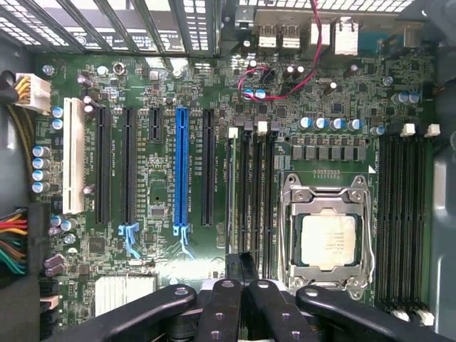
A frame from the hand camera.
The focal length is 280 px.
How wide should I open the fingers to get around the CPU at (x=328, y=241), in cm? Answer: Just about 4.4 centimetres.
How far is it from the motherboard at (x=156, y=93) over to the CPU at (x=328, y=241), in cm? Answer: Around 17.9 centimetres.
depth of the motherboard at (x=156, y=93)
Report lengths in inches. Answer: Around 8.7 inches.
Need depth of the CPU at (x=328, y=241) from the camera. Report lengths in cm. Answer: The depth is 22.1 centimetres.
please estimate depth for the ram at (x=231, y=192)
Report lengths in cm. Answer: Depth: 22.3 centimetres.
